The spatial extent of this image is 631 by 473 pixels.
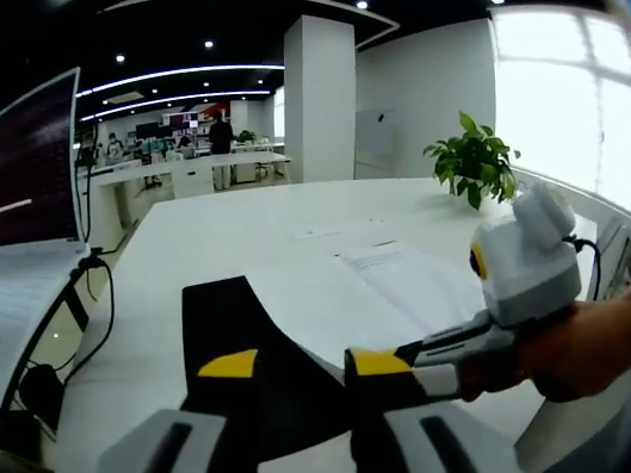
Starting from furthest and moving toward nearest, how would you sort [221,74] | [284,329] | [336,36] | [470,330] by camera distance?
[221,74]
[336,36]
[284,329]
[470,330]

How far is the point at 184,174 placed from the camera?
2.040 metres

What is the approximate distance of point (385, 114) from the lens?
121.36 inches

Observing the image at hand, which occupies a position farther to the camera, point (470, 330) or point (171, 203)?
point (171, 203)

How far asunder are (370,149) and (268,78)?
13.433ft

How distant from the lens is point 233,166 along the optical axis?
4.630m

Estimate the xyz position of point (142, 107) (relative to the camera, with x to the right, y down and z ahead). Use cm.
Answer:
(-455.7, -346.2, 485.5)

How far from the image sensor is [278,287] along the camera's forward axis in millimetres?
404

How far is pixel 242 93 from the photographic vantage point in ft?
18.126

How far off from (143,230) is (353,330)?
0.675 metres

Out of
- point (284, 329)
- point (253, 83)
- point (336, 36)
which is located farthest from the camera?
point (253, 83)

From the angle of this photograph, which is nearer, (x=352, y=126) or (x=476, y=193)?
(x=476, y=193)

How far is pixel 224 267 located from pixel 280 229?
0.215 m

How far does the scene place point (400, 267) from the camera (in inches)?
17.72

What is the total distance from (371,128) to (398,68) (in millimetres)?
1021

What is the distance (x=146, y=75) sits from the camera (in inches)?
127.06

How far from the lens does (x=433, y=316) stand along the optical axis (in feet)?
1.048

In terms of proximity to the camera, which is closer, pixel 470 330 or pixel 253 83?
pixel 470 330

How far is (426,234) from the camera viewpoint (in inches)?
24.72

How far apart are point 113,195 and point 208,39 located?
9.270 feet

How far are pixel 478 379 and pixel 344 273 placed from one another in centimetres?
33.6

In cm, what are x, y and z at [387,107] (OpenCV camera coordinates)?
(104.8, -184.9, 317.9)

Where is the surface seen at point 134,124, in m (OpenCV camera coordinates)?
(-4.806, -3.028, 4.922)
